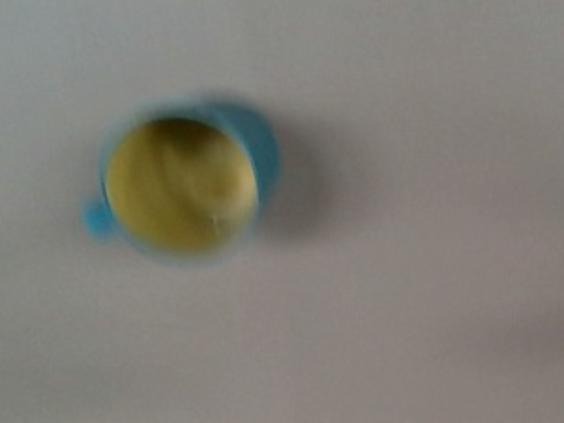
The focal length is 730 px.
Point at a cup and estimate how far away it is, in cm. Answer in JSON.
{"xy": [188, 171], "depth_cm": 46.3}
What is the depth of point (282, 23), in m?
0.436
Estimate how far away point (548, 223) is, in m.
0.482
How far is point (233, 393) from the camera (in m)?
0.528
